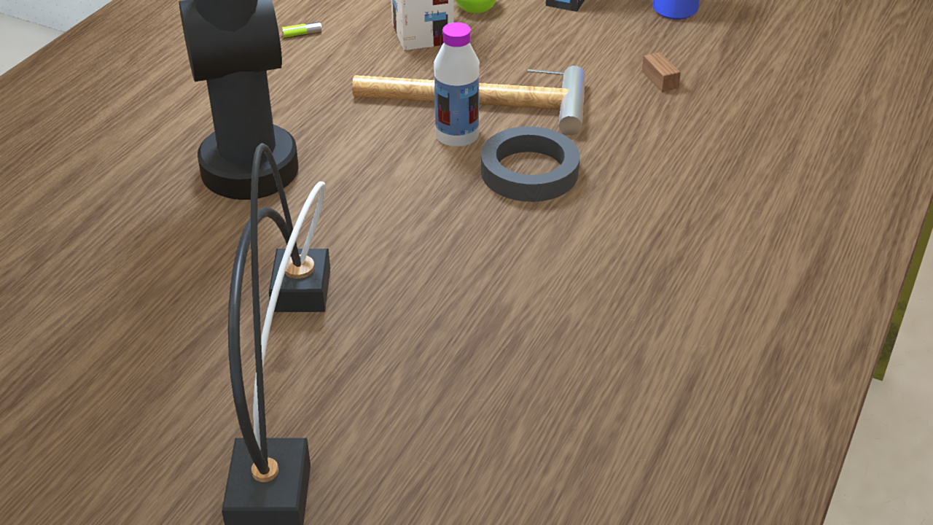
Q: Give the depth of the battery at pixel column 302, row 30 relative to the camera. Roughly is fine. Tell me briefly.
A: The battery at pixel column 302, row 30 sits 5 feet from the camera.
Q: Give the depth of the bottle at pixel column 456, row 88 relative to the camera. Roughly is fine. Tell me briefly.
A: The bottle at pixel column 456, row 88 sits 4 feet from the camera.
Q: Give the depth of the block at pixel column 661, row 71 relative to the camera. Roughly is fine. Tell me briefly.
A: The block at pixel column 661, row 71 sits 5 feet from the camera.
